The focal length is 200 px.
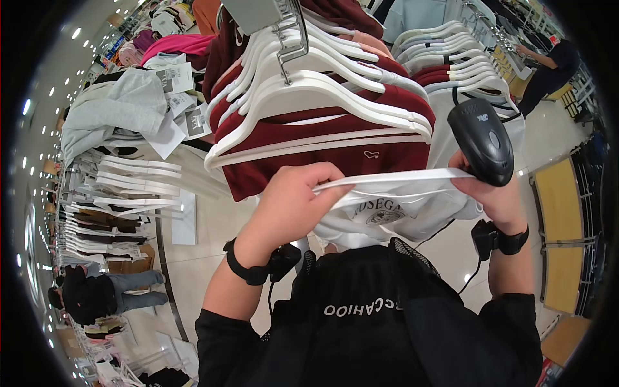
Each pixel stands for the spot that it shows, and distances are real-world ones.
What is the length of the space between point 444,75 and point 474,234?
41.0 cm

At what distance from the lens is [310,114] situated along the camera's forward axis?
28.9 cm

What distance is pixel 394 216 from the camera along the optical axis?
38.9 cm

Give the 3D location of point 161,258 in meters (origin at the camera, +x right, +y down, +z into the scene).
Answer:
(-1.641, 0.642, 1.590)

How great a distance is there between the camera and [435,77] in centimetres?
37.1

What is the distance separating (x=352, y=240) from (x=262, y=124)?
0.275 meters

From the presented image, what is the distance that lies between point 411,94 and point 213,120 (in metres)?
0.332

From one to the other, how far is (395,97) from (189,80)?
0.439m

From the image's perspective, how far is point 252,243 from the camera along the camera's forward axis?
0.224 m

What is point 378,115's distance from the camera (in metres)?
0.207

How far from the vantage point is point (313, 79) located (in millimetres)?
155

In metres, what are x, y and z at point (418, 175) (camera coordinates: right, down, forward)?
(0.121, -0.028, 0.208)

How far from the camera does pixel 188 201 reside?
154.2cm

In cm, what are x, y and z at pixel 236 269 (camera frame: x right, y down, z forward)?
(-10.2, 9.4, 23.6)

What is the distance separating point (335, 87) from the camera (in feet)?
0.558

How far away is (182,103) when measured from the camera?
332 mm
